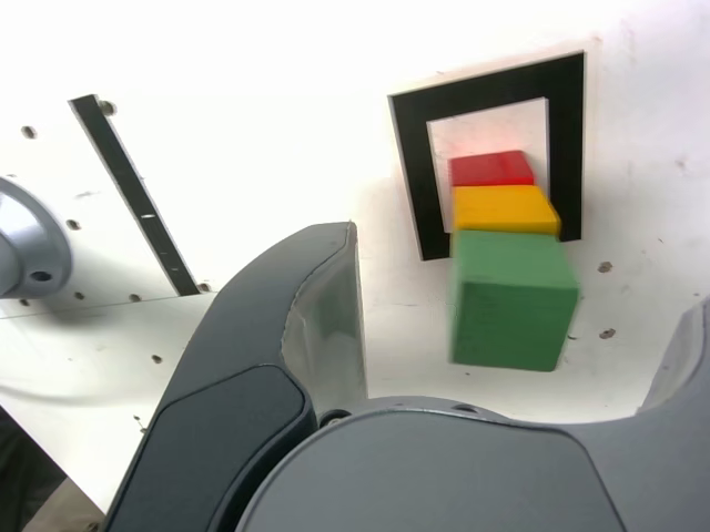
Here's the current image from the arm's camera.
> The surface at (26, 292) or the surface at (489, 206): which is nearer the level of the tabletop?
The surface at (26, 292).
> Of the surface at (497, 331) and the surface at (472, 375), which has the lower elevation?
The surface at (472, 375).
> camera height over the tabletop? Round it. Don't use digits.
Twenty-five centimetres.
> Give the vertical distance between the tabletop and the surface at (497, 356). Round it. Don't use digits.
Twelve centimetres.
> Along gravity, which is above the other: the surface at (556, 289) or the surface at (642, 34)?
The surface at (556, 289).
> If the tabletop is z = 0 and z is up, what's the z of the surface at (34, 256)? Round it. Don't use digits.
Two centimetres.
